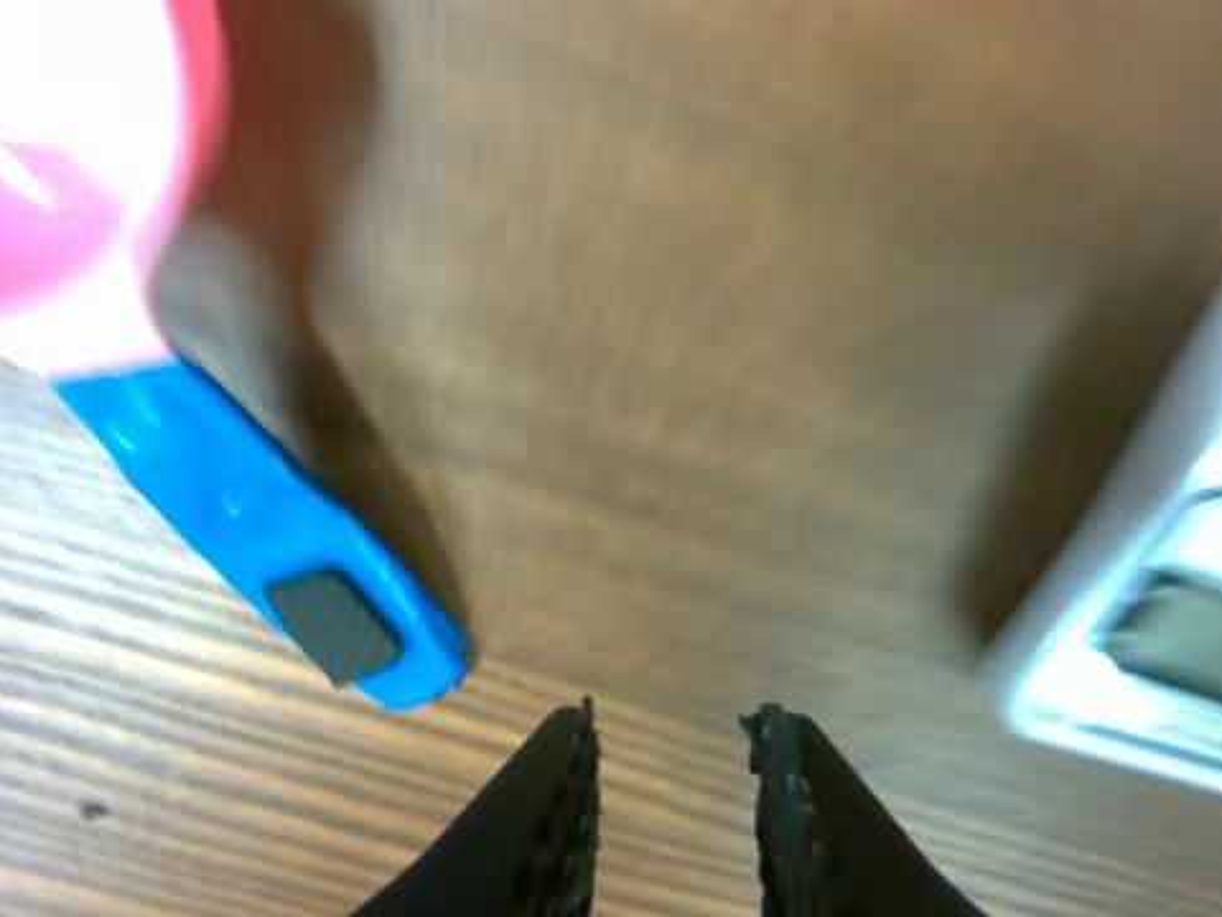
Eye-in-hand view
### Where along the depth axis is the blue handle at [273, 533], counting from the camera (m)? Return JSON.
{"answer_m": 0.133}

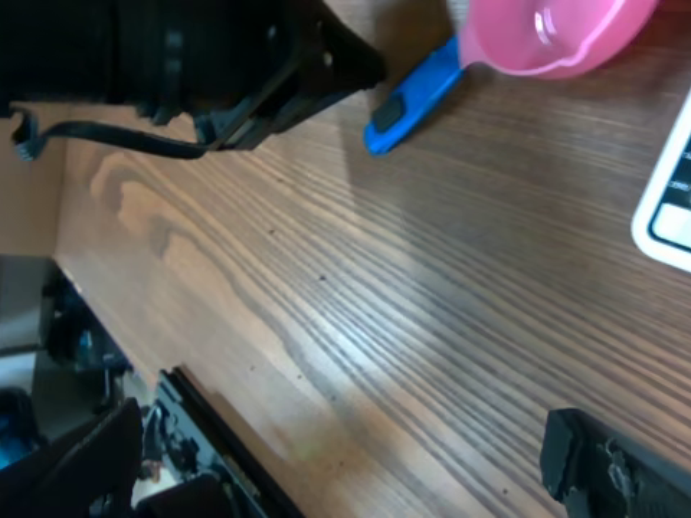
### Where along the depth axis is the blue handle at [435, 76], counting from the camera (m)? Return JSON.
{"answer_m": 0.239}

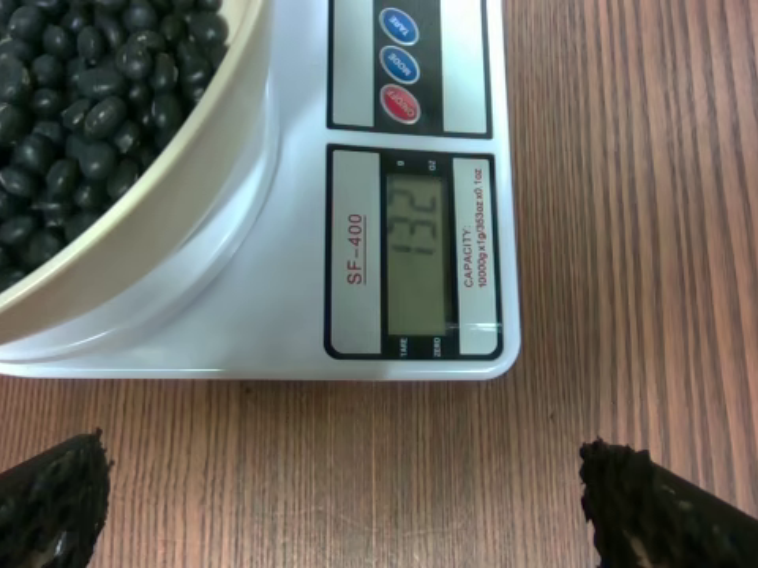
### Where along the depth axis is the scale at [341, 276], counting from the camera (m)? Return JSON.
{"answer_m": 0.156}

